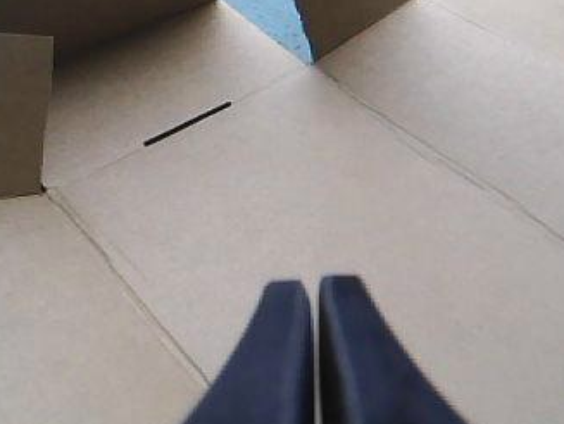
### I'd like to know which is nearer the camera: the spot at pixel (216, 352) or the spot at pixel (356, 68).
It looks like the spot at pixel (216, 352) is nearer.

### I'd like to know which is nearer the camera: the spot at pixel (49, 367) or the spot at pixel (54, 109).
It looks like the spot at pixel (49, 367) is nearer.

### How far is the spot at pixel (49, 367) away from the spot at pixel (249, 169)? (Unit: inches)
It comes to 5.9 inches.

